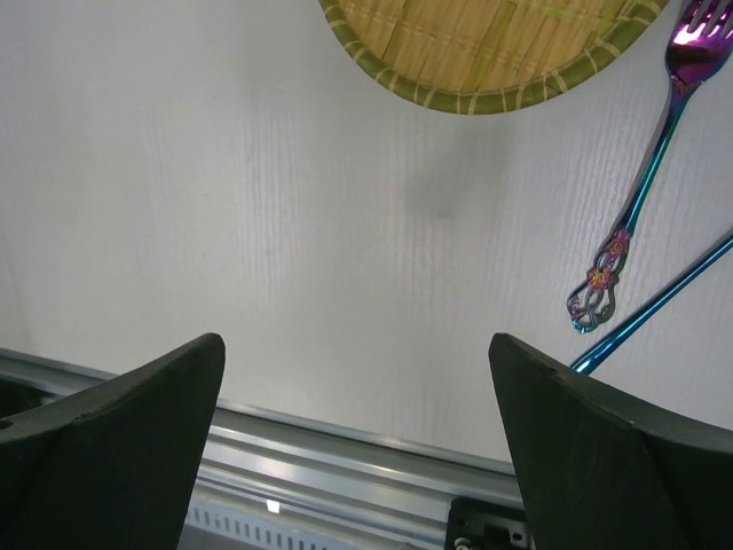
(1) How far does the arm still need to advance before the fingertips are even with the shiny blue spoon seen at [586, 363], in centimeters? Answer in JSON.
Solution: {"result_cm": 5.6}
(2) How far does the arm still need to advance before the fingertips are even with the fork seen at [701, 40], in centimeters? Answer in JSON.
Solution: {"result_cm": 13.7}
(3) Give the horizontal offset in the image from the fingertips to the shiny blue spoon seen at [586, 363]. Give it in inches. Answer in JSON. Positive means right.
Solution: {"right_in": 5.5}
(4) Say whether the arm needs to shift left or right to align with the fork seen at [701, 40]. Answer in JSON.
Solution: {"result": "right"}
